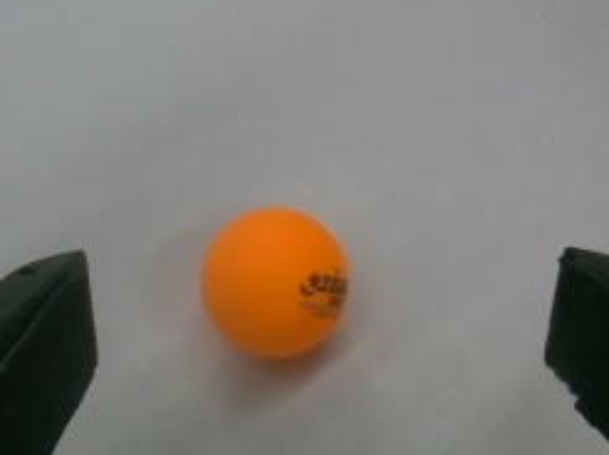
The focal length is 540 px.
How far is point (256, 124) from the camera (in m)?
0.20
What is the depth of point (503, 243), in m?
0.18
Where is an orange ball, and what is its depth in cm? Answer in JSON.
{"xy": [273, 265], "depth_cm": 13.1}
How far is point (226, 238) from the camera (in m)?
0.14
